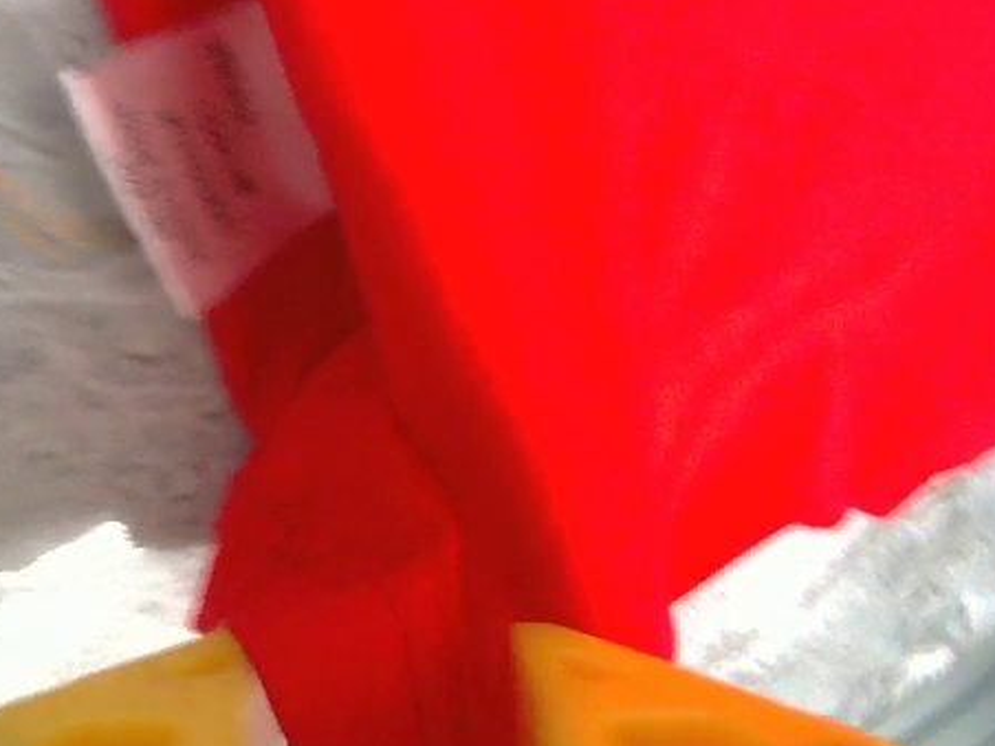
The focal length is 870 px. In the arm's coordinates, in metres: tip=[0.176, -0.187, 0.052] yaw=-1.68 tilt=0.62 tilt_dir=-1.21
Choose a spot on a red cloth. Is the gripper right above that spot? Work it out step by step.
Red cloth: pixel (692, 108)
Going straight down, the gripper lands at: (395, 671)
Gap right in the picture ~ 0.079 m
Gap up in the picture ~ 0.065 m
Picture right, in the arm's axes = (cos(yaw), sin(yaw)) = (cos(-1.68), sin(-1.68)) = (-0.109, -0.994)
Picture up, in the arm's axes = (-sin(yaw), cos(yaw)) = (0.994, -0.109)
Move = gap right * picture right + gap up * picture up = 0.079 * (-0.109, -0.994) + 0.065 * (0.994, -0.109) = (0.056, -0.086) m
Goal = tip + move = (0.176, -0.187) + (0.056, -0.086) = (0.232, -0.273) m
Length of the move = sqrt(0.056**2 + (-0.086)**2) = 0.103 m
Lined up (within 0.02 m)? 0.103 >= 0.02, so no
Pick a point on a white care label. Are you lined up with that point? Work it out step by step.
White care label: pixel (192, 126)
Going straight down, the gripper lands at: (395, 671)
Gap right in the picture ~ -0.009 m
Gap up in the picture ~ 0.059 m
Picture right, in the arm's axes = (cos(yaw), sin(yaw)) = (cos(-1.68), sin(-1.68)) = (-0.109, -0.994)
Picture up, in the arm's axes = (-sin(yaw), cos(yaw)) = (0.994, -0.109)
Move = gap right * picture right + gap up * picture up = -0.009 * (-0.109, -0.994) + 0.059 * (0.994, -0.109) = (0.060, 0.003) m
Goal = tip + move = (0.176, -0.187) + (0.060, 0.003) = (0.236, -0.184) m
Length of the move = sqrt(0.060**2 + 0.003**2) = 0.060 m
Lined up (within 0.02 m)? 0.060 >= 0.02, so no
